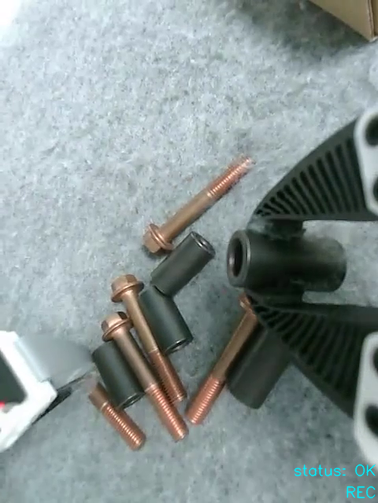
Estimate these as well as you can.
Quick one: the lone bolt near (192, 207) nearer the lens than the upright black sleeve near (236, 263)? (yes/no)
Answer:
no
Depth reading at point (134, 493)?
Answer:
about 18.2 cm
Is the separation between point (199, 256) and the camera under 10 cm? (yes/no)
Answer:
no
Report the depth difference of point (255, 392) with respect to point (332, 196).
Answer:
about 6.1 cm
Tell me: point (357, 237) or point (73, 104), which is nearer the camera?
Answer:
point (357, 237)
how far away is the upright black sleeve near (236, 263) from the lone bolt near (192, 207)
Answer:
about 6.8 cm
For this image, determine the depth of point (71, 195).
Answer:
about 25.1 cm
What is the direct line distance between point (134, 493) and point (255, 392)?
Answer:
about 9.2 cm
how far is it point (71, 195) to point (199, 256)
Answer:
about 12.2 cm
